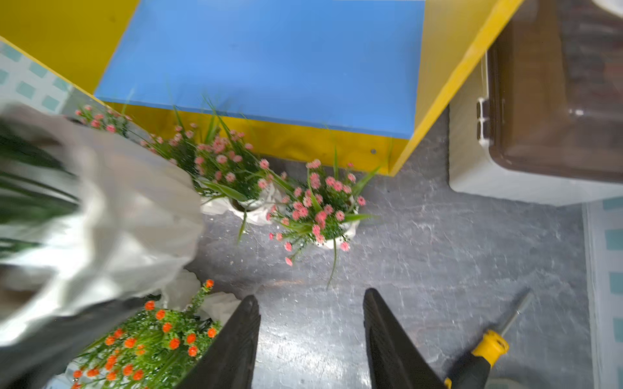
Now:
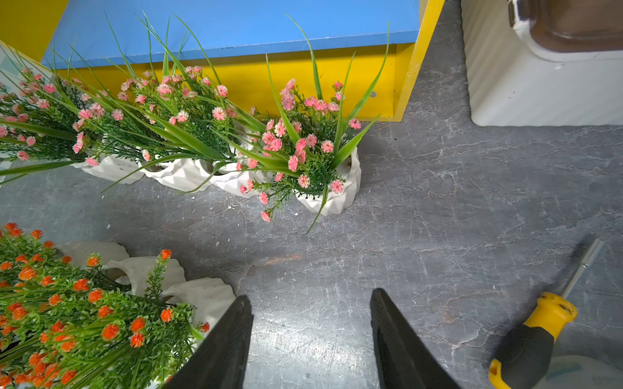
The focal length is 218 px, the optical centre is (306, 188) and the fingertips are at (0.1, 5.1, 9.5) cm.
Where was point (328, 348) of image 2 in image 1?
[321, 360]
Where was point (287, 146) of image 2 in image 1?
[310, 210]
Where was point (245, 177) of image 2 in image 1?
[264, 213]
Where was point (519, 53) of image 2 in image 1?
[481, 158]
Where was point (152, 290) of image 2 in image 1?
[193, 308]
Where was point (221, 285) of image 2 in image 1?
[235, 300]
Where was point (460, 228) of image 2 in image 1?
[432, 272]
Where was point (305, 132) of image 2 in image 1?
[324, 202]
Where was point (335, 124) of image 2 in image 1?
[347, 200]
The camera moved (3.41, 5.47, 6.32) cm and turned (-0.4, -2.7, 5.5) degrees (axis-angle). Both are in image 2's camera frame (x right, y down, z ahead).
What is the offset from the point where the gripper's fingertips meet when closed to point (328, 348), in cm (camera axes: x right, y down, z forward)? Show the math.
Same point in image 1: (321, 360)
Lens distortion: small, but non-square pixels can throw off triangulation
Depth ≈ 27.1 cm
Right of the camera ≈ 2.8 cm
Down from the camera ≈ 18.6 cm
Offset = (right, down, depth) - fingertips = (2.8, 18.6, 27.1) - (0.1, 5.1, 9.5) = (2.7, 13.5, 17.6) cm
Between the fingers? no
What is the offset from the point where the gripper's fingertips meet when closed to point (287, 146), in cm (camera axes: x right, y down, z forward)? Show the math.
Same point in image 1: (310, 210)
Lens distortion: small, but non-square pixels can throw off triangulation
Depth ≈ 18.7 cm
Right of the camera ≈ -1.6 cm
Down from the camera ≈ -3.3 cm
Offset = (right, down, depth) - fingertips = (-1.6, -3.3, 18.7) - (0.1, 5.1, 9.5) = (-1.7, -8.4, 9.2) cm
Between the fingers? no
